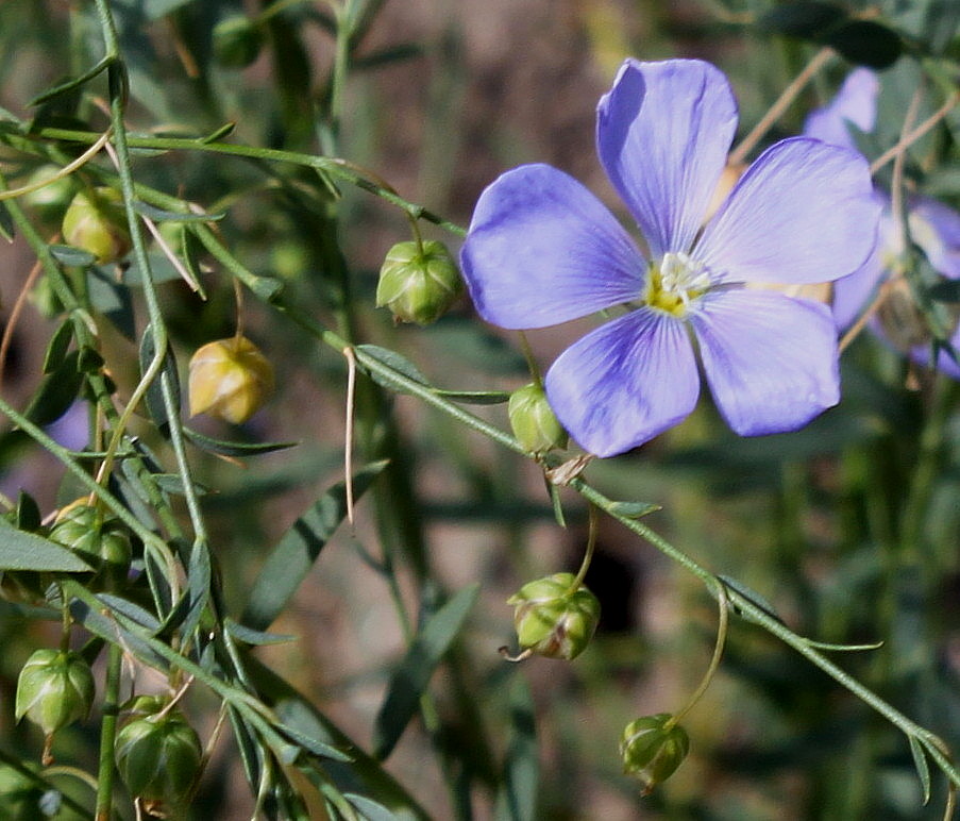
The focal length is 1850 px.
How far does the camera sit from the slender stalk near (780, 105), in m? Approximately 0.152 metres.
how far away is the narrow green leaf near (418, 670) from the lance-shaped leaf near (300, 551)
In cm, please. It comes to 1.7 centimetres.
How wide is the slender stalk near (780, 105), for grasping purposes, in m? It's about 0.001 metres across.
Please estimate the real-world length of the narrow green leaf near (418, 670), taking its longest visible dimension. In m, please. It's 0.015 metres long.
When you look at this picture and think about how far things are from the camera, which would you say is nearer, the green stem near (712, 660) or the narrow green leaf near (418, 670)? Looks like the green stem.
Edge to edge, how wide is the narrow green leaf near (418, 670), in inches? 0.1 inches or so.
